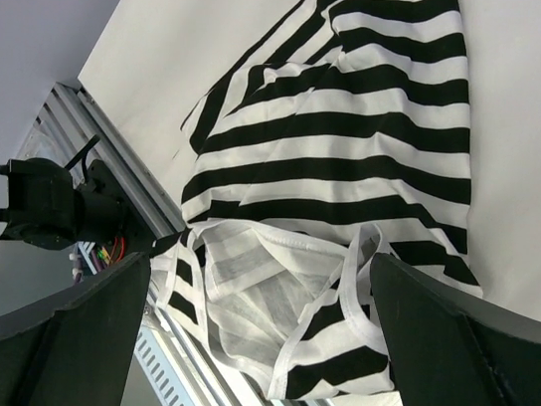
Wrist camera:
depth reading for pixel (437, 83): 12.6 inches
true distance pixel (294, 183) to pixel (532, 295): 7.9 inches
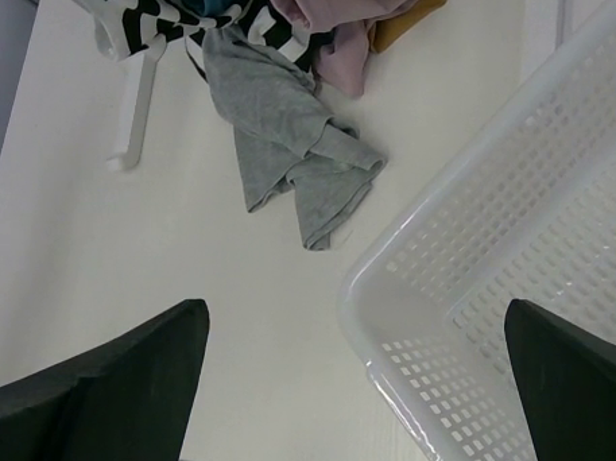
depth reading for pixel (608, 53): 12.8 inches
true distance pixel (514, 433) to pixel (410, 72): 13.3 inches
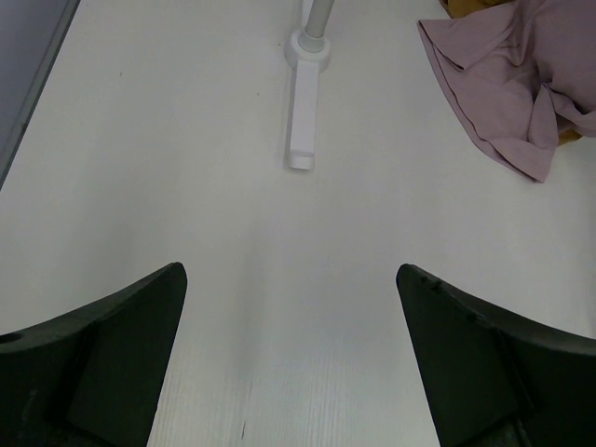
depth reading for pixel (486, 55): 21.4 inches
true distance pixel (66, 291) to pixel (536, 117): 24.0 inches
